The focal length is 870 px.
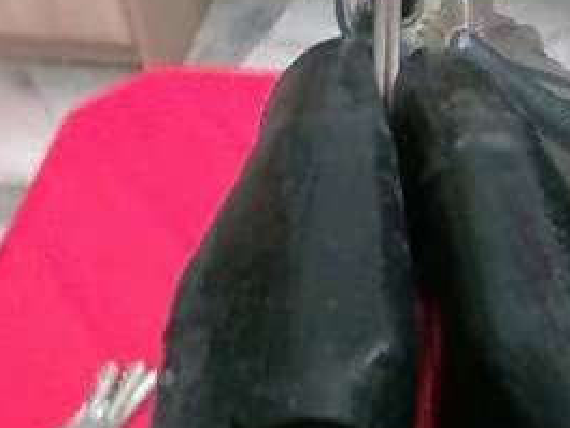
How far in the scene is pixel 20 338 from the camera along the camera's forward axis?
13.35 inches

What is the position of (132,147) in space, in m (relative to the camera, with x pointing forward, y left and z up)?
(0.395, 0.069, 0.031)

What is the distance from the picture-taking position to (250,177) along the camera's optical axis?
6.8cm

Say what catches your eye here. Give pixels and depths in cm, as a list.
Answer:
- glossy red plastic stool [80, 300]: 34.7 cm

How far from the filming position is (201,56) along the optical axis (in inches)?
43.33

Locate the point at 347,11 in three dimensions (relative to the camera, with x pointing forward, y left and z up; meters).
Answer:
(0.097, -0.007, 0.023)

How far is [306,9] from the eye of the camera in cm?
114.4

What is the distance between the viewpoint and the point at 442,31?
0.100 meters

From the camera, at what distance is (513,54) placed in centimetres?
12.3

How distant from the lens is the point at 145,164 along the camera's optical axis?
38.7 cm

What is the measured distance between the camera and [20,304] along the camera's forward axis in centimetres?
34.9
